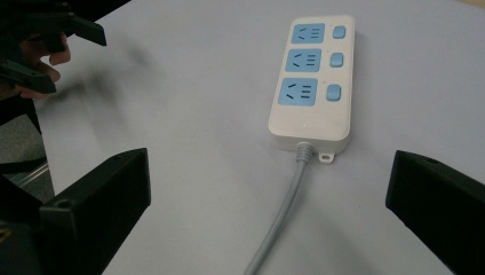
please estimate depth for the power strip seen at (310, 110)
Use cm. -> The power strip seen at (310, 110) sits about 22.4 cm away.
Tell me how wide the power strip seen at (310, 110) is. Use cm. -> Approximately 6.9 cm.
